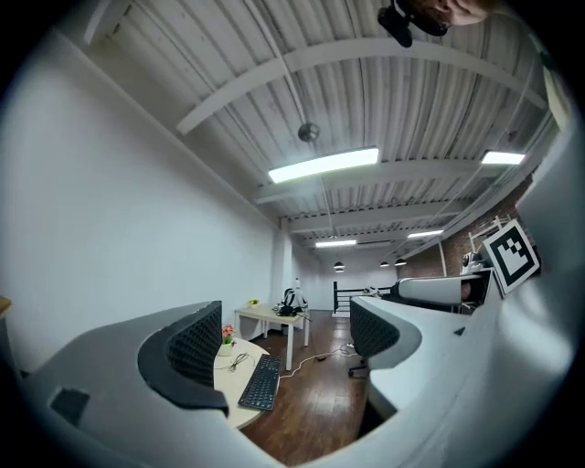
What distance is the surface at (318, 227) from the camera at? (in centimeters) 362.3
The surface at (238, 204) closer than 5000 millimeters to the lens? Yes
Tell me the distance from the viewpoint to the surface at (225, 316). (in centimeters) 174.6
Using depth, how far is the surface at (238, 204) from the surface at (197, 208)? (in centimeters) 80.1
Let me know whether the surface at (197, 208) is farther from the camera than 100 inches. No
